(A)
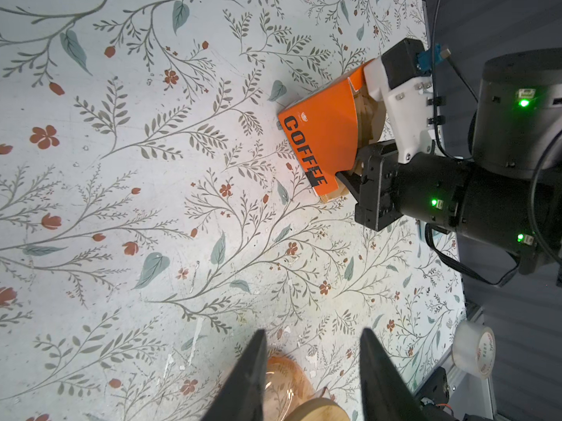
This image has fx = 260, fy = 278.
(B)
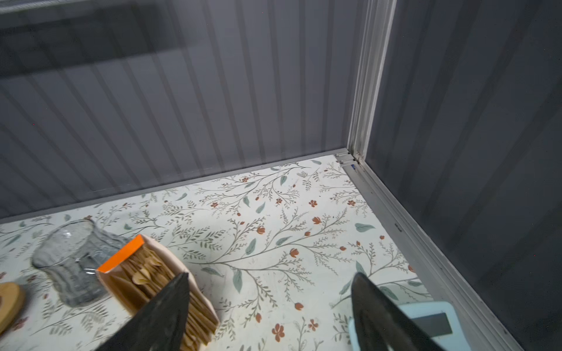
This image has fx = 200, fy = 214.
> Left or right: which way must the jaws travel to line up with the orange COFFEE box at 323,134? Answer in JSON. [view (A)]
{"value": "right"}
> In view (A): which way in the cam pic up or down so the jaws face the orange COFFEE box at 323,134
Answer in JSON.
{"value": "up"}
